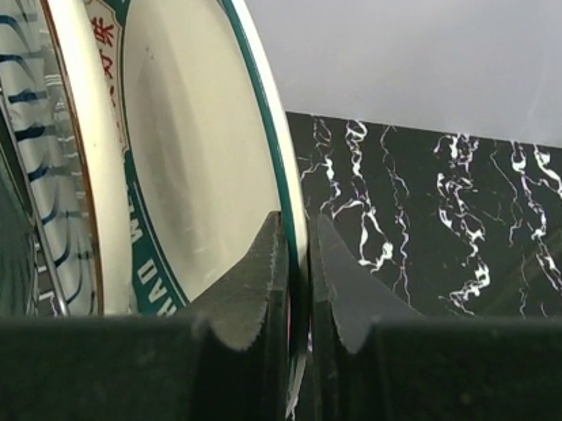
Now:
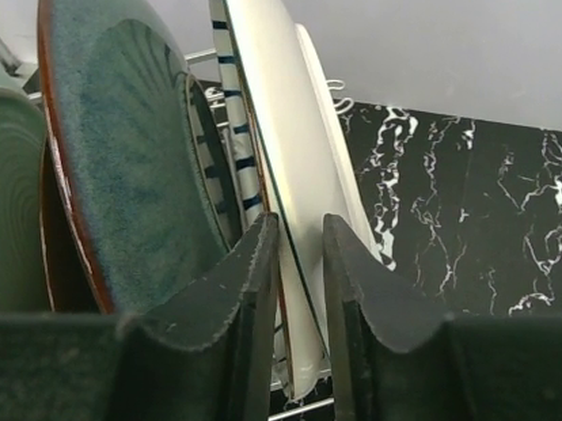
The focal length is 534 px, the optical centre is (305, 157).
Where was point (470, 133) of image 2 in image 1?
hidden
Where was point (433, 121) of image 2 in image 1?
hidden
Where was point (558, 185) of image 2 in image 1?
[328, 162]
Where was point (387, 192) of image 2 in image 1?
hidden
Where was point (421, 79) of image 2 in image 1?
hidden
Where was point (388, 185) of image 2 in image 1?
hidden
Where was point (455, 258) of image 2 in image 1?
hidden
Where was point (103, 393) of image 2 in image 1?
on the gripper
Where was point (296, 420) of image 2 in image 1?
hidden
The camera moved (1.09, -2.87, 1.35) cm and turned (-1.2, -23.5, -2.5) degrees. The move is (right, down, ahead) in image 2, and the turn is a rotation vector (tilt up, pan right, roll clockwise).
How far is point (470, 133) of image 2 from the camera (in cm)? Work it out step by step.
Match in image 1: hidden, so can't triangulate
Estimated depth ~ 60.1 cm
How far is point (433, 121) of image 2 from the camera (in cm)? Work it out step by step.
Match in image 1: hidden, so can't triangulate
Estimated depth ~ 61.6 cm
